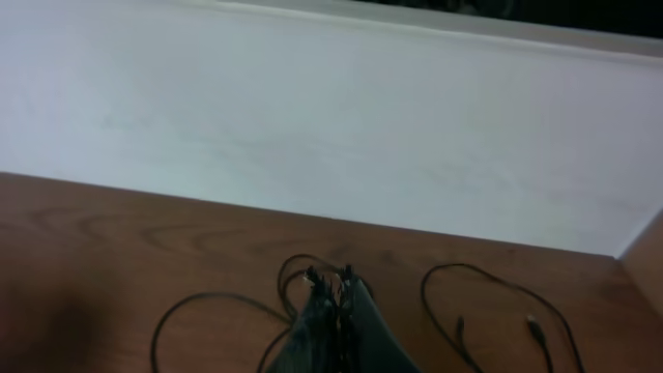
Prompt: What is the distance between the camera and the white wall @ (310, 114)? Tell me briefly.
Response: 54.5 centimetres.

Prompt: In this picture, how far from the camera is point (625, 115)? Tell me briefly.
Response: 50.2 centimetres from the camera.

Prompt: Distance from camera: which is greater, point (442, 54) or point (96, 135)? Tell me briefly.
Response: My answer is point (96, 135).

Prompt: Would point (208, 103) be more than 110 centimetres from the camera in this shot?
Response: No.

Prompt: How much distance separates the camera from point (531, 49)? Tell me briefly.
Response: Estimated at 45.6 centimetres.

